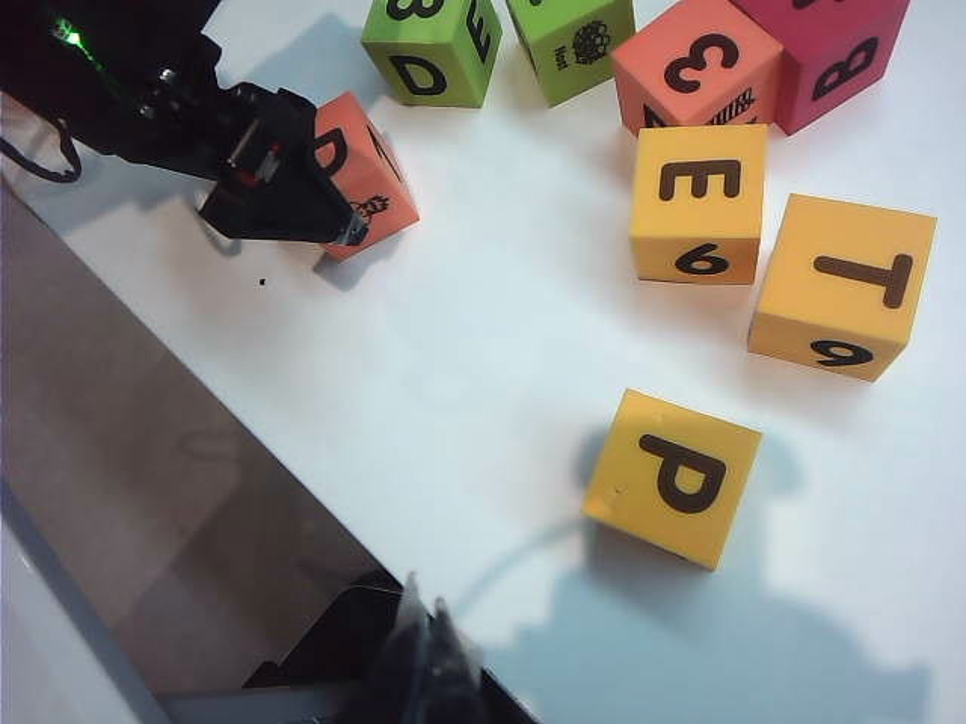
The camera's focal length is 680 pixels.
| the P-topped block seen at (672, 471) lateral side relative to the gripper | right |
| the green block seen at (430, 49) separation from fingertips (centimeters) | 30.9 |
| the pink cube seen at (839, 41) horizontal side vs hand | right |
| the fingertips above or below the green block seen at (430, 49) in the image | below |
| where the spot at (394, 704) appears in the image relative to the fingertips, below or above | below |
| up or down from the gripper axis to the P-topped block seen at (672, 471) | down |
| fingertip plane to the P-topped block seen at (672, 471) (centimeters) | 12.9 |
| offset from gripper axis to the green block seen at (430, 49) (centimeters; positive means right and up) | (-2.7, 3.5) |
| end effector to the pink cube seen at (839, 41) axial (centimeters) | 24.5 |
